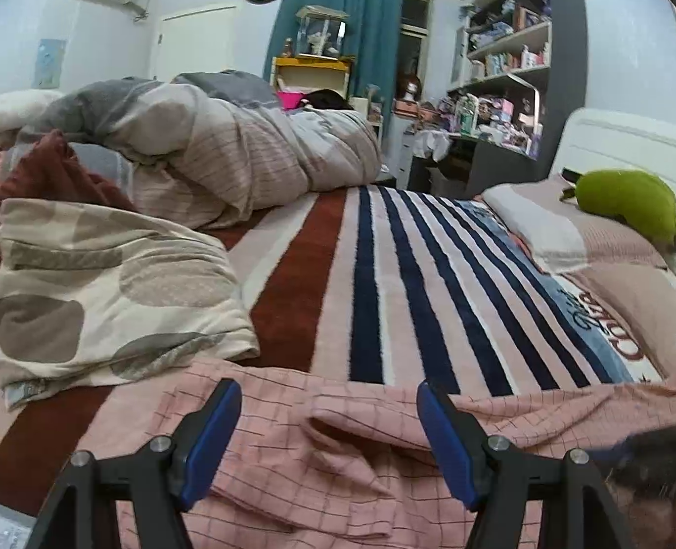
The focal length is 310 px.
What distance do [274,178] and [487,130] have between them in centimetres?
120.3

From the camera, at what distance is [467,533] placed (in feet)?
0.377

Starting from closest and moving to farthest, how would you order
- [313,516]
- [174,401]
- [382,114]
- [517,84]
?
[313,516] < [174,401] < [517,84] < [382,114]

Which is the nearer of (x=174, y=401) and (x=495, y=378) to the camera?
(x=174, y=401)

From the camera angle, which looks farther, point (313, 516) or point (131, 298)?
point (131, 298)

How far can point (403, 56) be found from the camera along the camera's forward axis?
2.268 meters

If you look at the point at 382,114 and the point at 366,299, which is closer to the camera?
the point at 366,299

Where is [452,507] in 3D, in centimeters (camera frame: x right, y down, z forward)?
(7.0, 13.5, 13.1)

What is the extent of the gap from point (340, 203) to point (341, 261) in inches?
13.66

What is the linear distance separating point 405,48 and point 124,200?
2.964 meters

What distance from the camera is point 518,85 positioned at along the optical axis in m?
1.284

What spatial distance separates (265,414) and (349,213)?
1.893 ft

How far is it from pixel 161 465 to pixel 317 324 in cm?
25.4

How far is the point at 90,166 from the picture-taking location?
259 millimetres

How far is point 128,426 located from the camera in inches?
6.12

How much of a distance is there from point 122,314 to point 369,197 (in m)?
0.756

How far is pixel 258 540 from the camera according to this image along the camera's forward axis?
11.0 centimetres

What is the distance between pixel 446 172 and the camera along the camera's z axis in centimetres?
185.1

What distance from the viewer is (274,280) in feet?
1.235

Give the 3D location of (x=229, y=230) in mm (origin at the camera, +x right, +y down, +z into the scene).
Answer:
(-186, -79, 498)

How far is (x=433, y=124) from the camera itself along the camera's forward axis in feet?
7.545

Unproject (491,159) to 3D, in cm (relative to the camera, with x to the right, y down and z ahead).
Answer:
(67.2, -52.1, 114.8)

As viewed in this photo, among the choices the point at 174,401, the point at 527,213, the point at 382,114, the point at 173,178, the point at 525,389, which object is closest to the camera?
the point at 174,401
